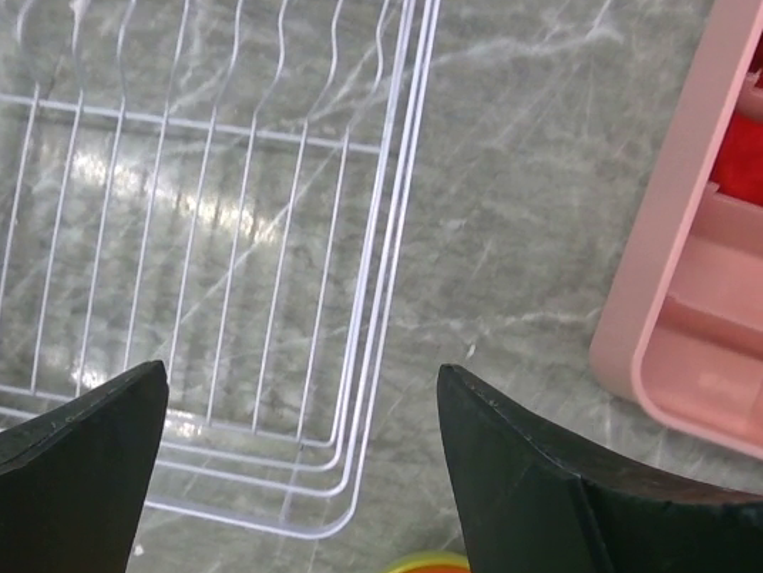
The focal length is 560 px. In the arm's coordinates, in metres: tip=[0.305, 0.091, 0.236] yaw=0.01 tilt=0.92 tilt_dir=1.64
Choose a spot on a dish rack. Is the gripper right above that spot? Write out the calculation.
Dish rack: pixel (125, 167)
Where the gripper would land: (343, 349)
Gap right in the image ≈ -0.152 m
Gap up in the image ≈ 0.127 m
Image right, in the arm's axes = (cos(yaw), sin(yaw)) = (cos(0.01), sin(0.01)) = (1.000, 0.010)
Image up, in the arm's axes = (-sin(yaw), cos(yaw)) = (-0.010, 1.000)
Move = gap right × image right + gap up × image up = -0.152 × (1.000, 0.010) + 0.127 × (-0.010, 1.000) = (-0.153, 0.125) m
Target = tip + move = (0.305, 0.091) + (-0.153, 0.125) = (0.152, 0.216) m
Distance to move = √((-0.153)² + 0.125²) = 0.198 m
Lined up (within 0.02 m)? 0.198 ≥ 0.02, so no
